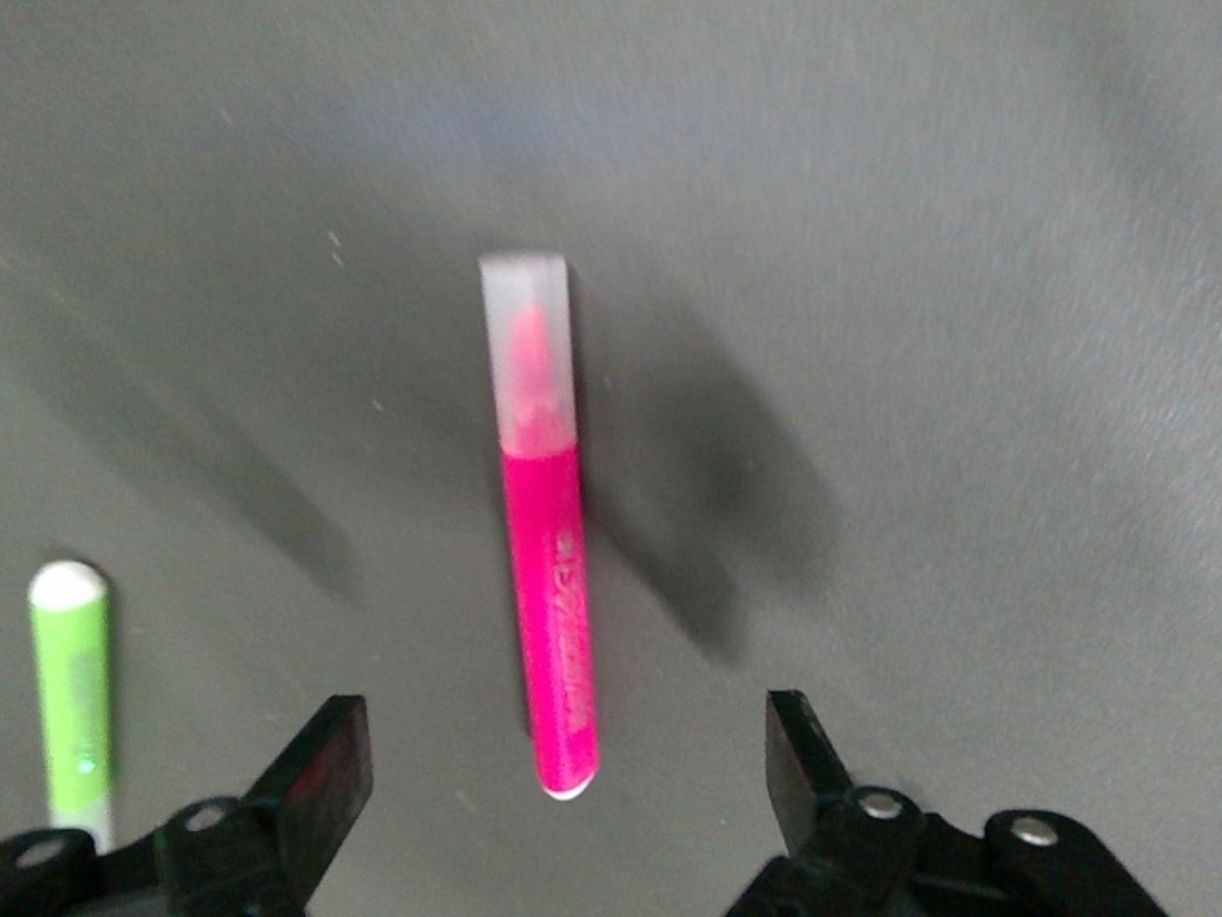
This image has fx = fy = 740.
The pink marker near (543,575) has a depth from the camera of 6.3 inches.
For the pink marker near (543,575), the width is 0.7 inches.
